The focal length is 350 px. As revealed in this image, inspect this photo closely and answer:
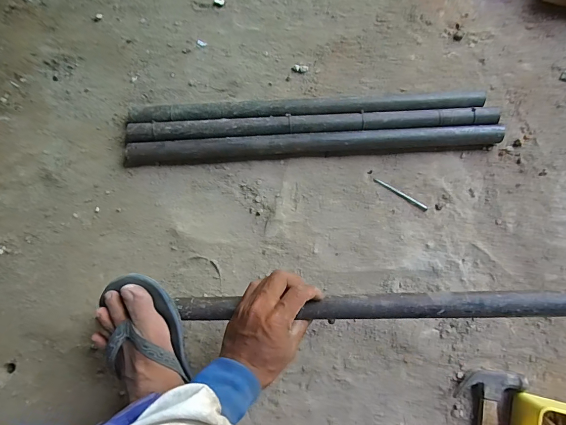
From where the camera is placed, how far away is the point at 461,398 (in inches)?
19.64

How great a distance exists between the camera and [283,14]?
2.111 ft

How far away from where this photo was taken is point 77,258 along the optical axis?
54.6cm

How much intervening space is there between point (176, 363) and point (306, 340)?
18.9 cm

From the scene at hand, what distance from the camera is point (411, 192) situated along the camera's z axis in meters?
0.571

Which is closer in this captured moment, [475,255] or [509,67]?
[475,255]

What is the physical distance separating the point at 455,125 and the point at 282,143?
0.924 feet

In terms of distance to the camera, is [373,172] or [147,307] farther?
[373,172]

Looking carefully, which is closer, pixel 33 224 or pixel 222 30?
pixel 33 224

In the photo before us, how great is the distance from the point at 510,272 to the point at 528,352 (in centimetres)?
11.6

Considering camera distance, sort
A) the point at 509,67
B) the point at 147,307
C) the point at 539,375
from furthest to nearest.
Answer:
the point at 509,67 → the point at 539,375 → the point at 147,307

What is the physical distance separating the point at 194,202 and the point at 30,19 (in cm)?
45.1

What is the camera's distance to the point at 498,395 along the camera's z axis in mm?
481

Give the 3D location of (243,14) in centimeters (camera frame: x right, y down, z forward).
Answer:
(-7.2, -36.2, 64.2)

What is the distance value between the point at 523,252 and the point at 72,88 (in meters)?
0.792

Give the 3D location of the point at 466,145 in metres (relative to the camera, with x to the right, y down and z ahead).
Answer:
(0.300, -0.109, 0.574)

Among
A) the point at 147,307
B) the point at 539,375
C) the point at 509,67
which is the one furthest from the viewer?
the point at 509,67

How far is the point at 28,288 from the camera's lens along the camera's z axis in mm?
539

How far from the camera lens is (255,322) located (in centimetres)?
37.7

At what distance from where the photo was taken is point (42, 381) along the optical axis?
0.520m

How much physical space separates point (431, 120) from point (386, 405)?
0.439 m

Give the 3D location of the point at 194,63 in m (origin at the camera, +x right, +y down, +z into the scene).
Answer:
(-0.156, -0.262, 0.619)

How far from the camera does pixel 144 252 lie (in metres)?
0.545
